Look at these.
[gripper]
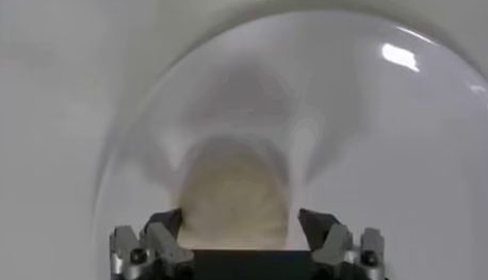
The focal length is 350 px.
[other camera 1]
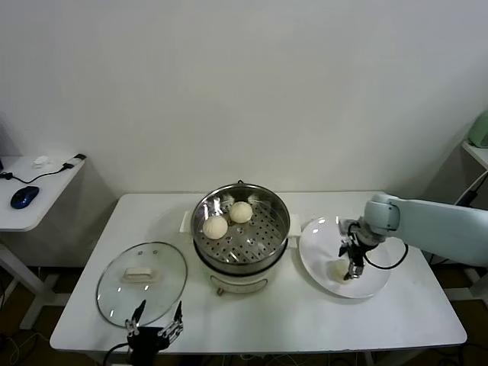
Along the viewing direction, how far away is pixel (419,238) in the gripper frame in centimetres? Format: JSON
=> {"estimate_cm": 26.0}
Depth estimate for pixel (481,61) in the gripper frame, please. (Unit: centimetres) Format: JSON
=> {"estimate_cm": 27.1}
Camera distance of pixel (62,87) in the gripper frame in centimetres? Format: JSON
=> {"estimate_cm": 24.4}
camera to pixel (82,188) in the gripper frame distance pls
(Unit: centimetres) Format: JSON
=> {"estimate_cm": 24.5}
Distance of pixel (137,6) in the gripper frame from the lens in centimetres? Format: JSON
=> {"estimate_cm": 24.9}
